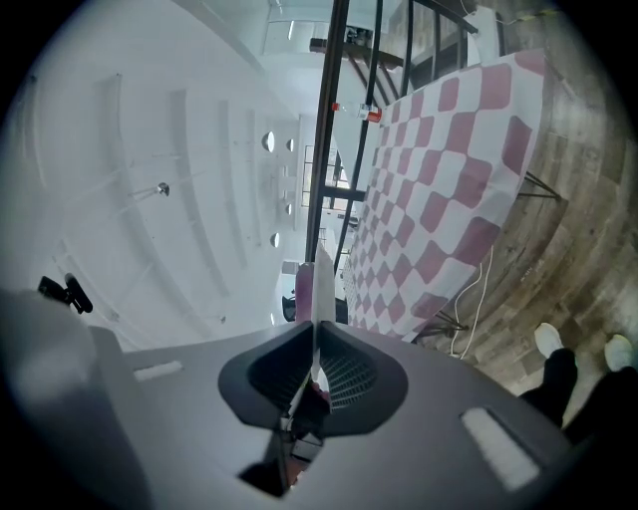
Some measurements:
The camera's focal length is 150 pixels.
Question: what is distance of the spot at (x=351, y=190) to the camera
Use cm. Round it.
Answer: around 85 centimeters

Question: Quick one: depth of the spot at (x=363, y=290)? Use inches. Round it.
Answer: around 28 inches

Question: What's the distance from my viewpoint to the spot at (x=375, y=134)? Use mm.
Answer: around 685 millimeters

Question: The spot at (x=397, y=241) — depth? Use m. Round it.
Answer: around 0.45 meters

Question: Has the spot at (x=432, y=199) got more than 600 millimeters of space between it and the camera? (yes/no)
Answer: no

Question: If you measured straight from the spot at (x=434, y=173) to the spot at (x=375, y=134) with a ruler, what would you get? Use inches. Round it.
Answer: around 24 inches

